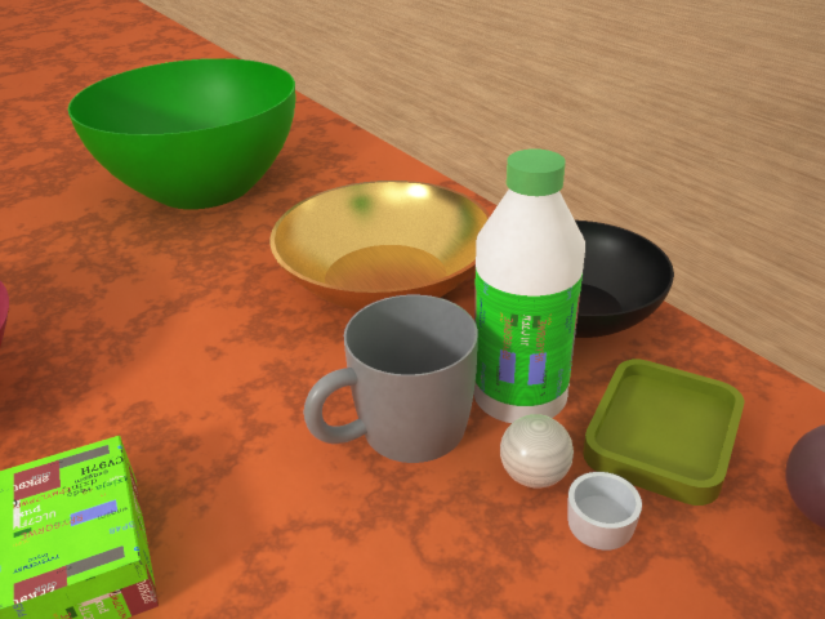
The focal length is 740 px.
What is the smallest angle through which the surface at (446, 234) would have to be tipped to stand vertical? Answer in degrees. 44
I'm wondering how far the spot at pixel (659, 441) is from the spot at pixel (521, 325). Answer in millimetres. 110
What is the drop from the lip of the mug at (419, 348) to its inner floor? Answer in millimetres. 68
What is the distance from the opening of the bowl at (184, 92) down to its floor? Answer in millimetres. 93
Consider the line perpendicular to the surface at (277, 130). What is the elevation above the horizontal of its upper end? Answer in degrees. 17
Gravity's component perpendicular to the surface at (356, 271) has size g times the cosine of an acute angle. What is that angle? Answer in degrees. 0
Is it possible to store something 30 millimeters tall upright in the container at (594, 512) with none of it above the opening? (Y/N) N
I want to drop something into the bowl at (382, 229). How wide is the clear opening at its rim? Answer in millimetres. 164
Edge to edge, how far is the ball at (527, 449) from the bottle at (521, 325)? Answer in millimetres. 21
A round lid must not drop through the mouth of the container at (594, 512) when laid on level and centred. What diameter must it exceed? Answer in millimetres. 31
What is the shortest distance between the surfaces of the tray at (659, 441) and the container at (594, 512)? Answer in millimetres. 15
